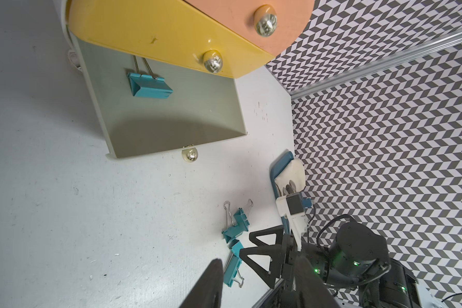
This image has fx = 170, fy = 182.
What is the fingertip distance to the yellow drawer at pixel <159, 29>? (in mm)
185
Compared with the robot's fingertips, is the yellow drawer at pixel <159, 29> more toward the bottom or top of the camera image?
top
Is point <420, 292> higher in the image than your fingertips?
no
